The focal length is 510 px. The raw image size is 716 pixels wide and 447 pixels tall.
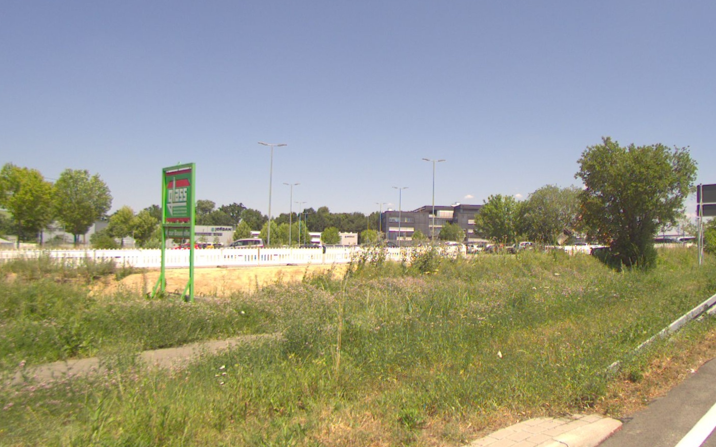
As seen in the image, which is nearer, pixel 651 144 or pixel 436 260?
pixel 436 260

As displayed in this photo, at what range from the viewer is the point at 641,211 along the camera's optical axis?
2810 centimetres

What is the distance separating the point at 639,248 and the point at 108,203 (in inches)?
2629

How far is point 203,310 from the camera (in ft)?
35.0

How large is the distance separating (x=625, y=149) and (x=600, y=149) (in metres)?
1.40

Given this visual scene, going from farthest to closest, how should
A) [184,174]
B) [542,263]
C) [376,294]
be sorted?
[542,263], [376,294], [184,174]

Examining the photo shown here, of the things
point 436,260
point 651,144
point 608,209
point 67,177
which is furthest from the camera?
point 67,177

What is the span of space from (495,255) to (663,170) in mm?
13136

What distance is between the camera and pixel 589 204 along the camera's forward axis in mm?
30828

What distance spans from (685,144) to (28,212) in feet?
207

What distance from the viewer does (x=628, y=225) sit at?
31109mm

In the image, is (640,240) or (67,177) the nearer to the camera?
(640,240)

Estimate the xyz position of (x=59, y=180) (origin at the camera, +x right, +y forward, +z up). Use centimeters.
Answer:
(-3884, 6830, 540)

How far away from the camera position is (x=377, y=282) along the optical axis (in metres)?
15.8

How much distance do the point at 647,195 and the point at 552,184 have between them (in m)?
37.1

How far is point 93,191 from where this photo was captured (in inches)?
2728

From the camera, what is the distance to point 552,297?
942 centimetres

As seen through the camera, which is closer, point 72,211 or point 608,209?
point 608,209

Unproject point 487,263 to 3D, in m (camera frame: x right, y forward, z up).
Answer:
(5.48, 21.26, -1.65)

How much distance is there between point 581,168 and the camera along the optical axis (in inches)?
1258

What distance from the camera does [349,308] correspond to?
1347 centimetres

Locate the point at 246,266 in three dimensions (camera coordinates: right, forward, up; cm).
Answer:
(-661, 3079, -245)

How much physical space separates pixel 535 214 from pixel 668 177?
34385 mm
